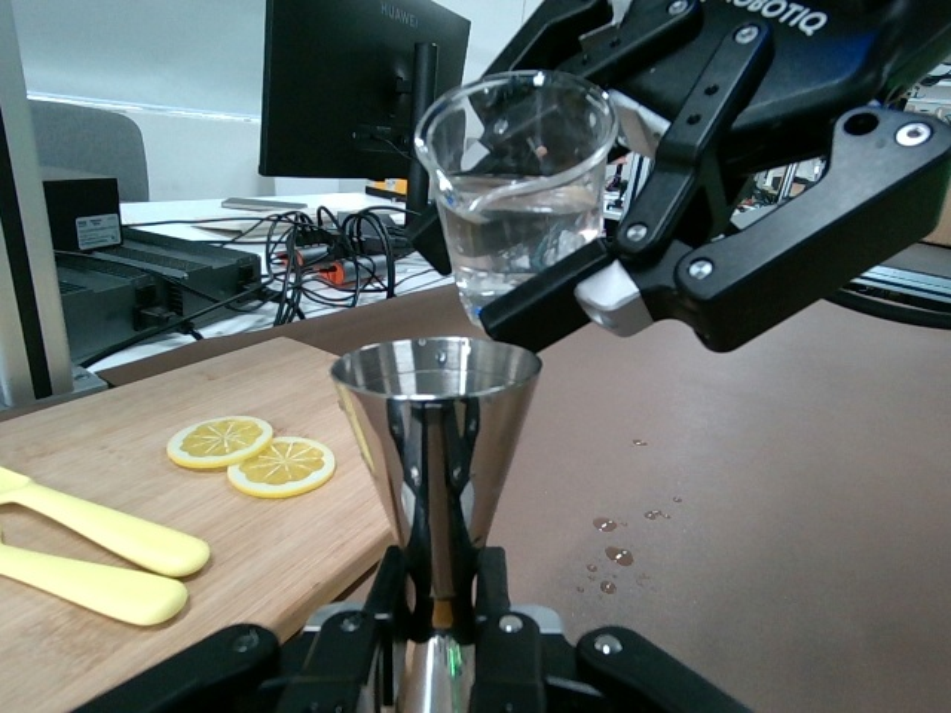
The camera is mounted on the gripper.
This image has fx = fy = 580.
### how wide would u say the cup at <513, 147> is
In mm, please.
47 millimetres.

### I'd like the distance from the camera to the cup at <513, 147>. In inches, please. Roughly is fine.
6 inches.

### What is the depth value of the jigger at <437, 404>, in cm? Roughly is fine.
11 centimetres.

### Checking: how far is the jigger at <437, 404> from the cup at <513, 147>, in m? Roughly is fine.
0.08 metres.

